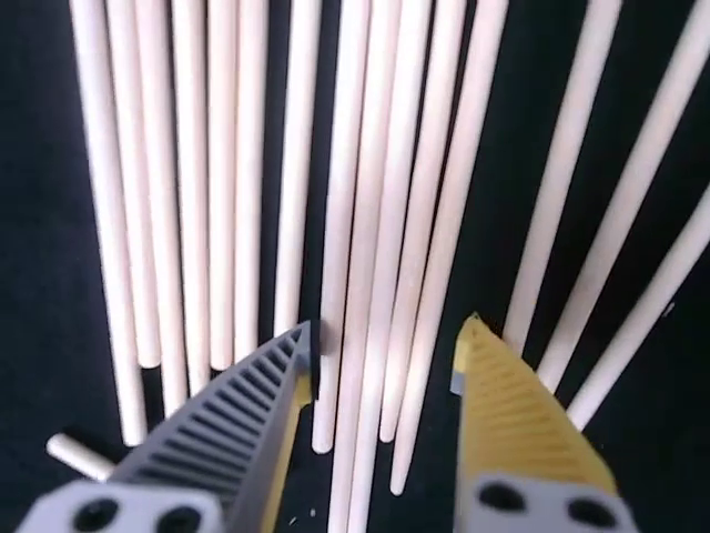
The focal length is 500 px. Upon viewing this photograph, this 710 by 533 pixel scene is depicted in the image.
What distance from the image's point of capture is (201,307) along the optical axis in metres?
0.13

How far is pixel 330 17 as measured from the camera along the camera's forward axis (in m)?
0.10

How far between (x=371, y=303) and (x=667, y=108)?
0.08 meters

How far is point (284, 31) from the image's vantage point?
105 millimetres

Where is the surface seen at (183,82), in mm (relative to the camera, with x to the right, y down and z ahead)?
(-34, -38, 108)

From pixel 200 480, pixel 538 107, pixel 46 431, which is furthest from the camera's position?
pixel 46 431

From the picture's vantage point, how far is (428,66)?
0.11 m

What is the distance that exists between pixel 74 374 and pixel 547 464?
0.12 meters

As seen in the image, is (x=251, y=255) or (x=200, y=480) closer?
(x=200, y=480)

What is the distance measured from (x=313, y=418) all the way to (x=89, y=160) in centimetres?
8.7

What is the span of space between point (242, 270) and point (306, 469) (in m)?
0.06

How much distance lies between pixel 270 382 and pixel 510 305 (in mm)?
61

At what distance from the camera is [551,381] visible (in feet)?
0.43

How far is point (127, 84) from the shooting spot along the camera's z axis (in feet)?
0.36

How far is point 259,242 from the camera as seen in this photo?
12.2 cm

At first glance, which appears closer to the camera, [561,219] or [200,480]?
[200,480]

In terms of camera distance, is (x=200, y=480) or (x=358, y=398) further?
(x=358, y=398)

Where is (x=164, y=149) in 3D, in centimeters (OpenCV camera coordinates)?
(-4.0, -2.5, 11.4)

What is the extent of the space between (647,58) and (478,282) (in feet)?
0.19

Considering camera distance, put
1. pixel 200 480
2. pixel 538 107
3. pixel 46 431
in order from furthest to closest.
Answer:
pixel 46 431
pixel 538 107
pixel 200 480

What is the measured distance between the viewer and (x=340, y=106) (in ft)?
0.35

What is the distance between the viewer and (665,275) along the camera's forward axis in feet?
0.39

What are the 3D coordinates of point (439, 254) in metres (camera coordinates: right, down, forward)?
(0.023, -0.001, 0.119)
